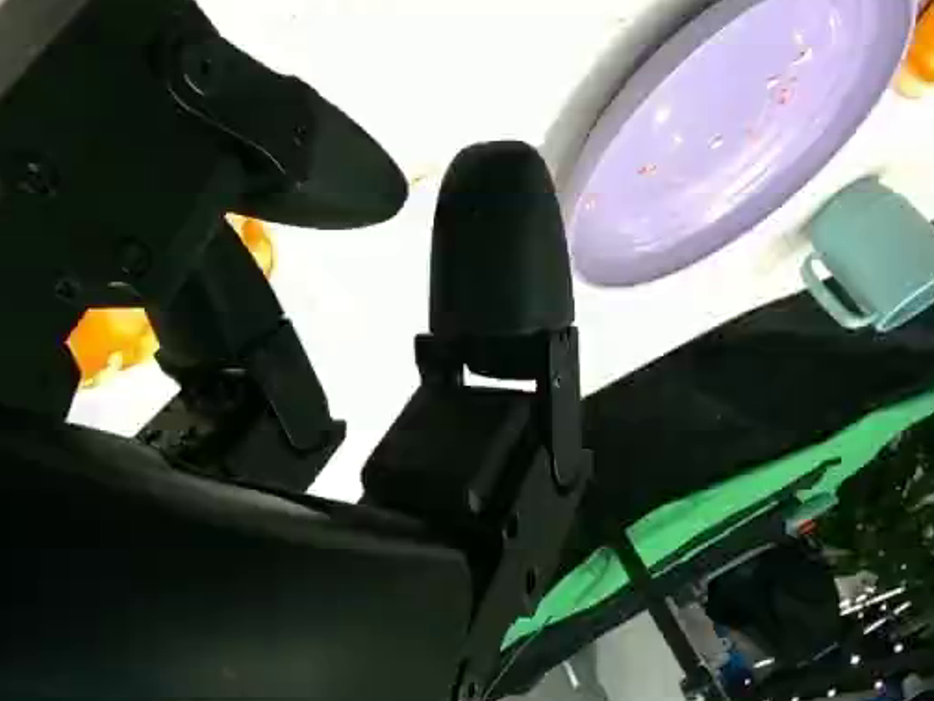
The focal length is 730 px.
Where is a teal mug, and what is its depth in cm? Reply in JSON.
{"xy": [883, 258], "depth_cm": 51.3}
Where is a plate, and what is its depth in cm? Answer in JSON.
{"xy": [745, 112], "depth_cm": 36.8}
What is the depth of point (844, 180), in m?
0.516
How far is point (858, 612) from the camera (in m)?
4.232
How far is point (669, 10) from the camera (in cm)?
28.5
